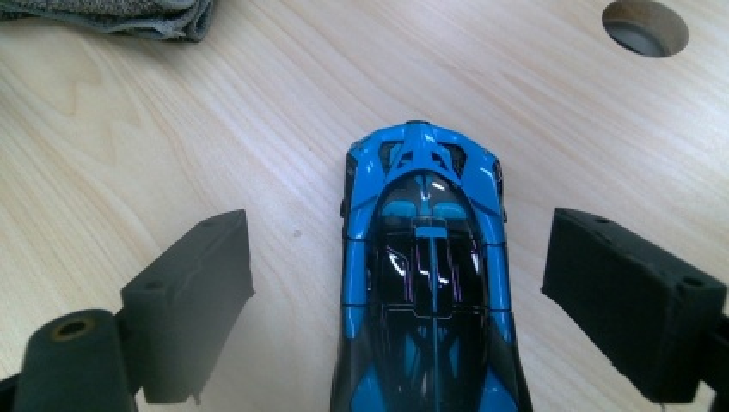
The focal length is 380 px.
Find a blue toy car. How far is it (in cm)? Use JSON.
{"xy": [428, 359], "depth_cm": 12.1}
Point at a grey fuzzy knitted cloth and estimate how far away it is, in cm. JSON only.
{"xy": [153, 19], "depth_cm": 19.4}
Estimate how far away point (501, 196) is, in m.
0.15
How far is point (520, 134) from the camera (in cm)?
19.2
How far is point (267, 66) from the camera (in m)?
0.21
